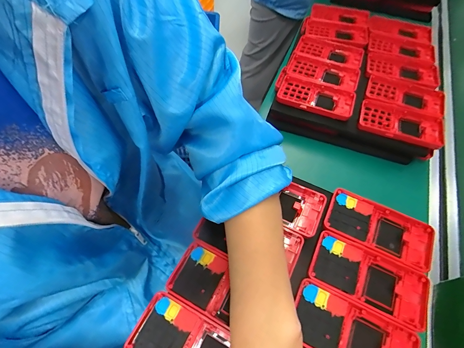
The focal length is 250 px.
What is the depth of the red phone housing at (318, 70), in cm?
45.6
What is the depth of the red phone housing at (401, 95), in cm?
42.6
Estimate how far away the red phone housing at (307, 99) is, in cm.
42.4
